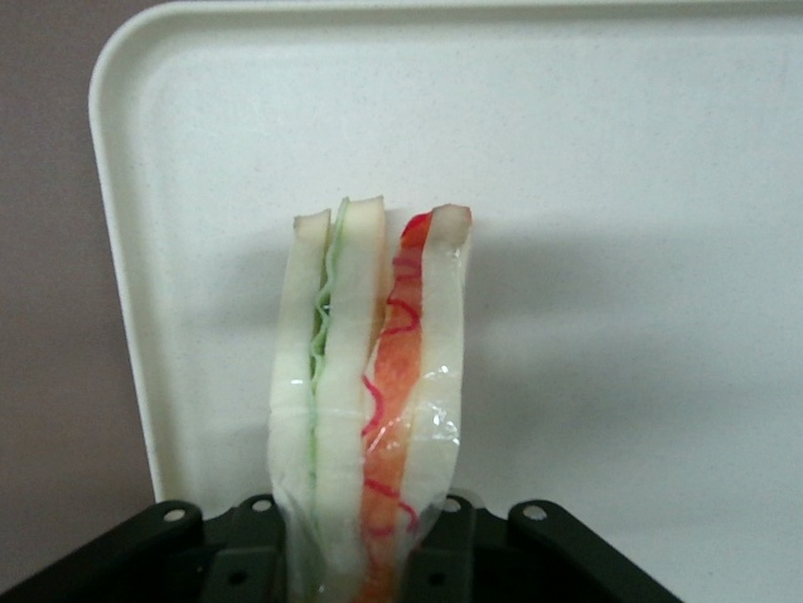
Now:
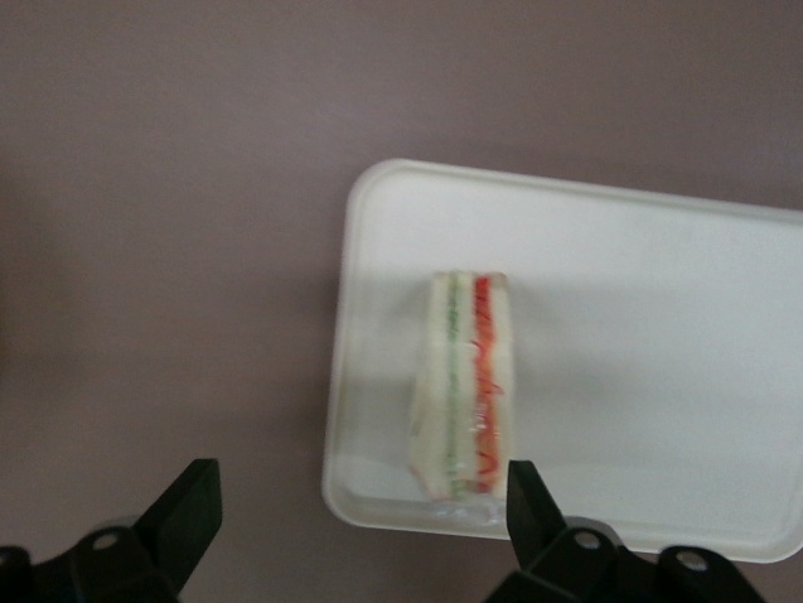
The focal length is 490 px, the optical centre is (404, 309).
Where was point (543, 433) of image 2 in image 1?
[554, 487]
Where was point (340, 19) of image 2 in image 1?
out of view
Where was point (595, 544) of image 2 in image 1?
on the gripper
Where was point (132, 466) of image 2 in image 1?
out of view
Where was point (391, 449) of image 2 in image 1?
hidden
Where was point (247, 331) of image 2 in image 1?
out of view
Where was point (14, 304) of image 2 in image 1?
out of view
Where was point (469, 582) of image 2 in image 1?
out of view
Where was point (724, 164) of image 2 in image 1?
out of view
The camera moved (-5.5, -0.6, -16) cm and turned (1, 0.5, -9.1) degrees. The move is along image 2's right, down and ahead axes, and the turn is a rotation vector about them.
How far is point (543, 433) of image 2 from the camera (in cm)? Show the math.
Same point in image 1: (554, 487)
Lens distortion: small
Without the rotation = (554, 487) rotated by (-1, -0.5, 9.1) degrees = (520, 518)
Parallax in y = 518 - 433 = 85 px
Pixels from centre = 518 - 309 = 209 px
Depth = (focal length * move down - pixels from centre * move ahead) / parallax = (490 * (-0.6) - 209 * (-16)) / 85 = (-294 - (-3344)) / 85 = 3050 / 85 = 35.9 cm
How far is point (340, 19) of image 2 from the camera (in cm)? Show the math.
Same point in image 1: out of view, so can't triangulate
Depth by eye ≈ 29.7 cm
